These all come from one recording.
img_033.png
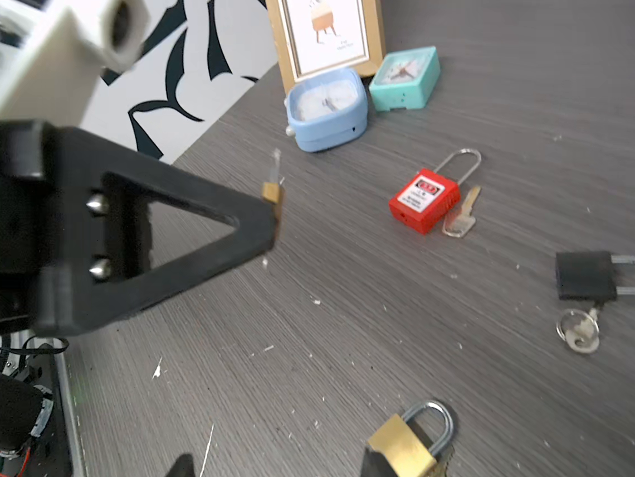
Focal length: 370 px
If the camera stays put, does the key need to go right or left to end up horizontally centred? left
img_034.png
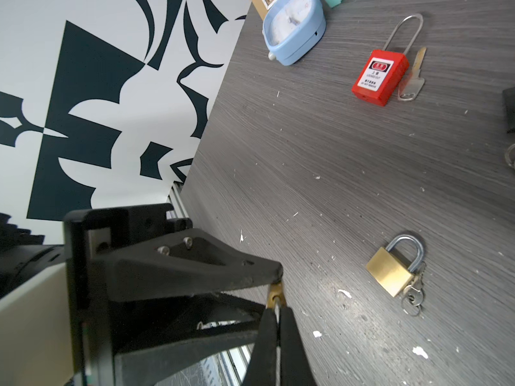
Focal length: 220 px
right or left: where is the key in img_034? right
